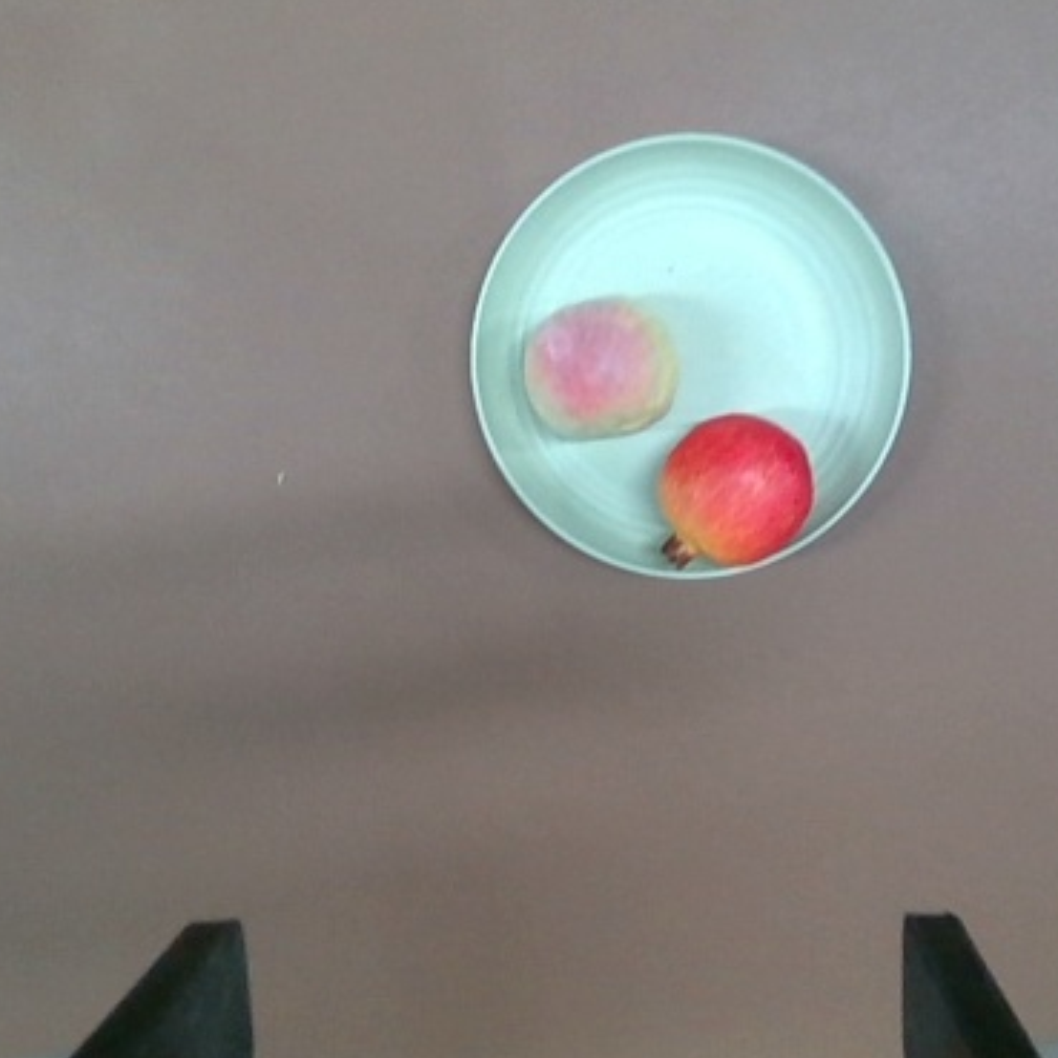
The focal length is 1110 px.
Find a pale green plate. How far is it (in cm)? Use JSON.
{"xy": [715, 230], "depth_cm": 57.3}
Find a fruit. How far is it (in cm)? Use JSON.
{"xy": [735, 488], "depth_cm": 53.4}
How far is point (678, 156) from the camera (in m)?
0.559
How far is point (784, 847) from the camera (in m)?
0.638
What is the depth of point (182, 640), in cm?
64.3
